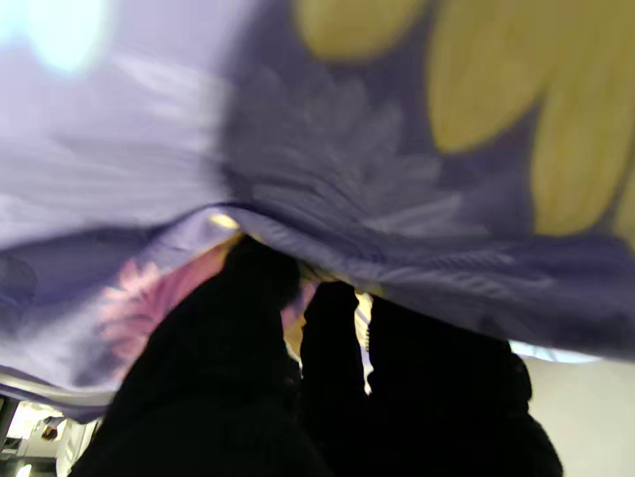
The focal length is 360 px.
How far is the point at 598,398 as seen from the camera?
1.553ft

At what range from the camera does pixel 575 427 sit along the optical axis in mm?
471

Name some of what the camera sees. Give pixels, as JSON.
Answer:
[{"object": "pillowcase hem", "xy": [333, 245]}]

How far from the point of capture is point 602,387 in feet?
1.57

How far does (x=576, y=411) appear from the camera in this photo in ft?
1.57
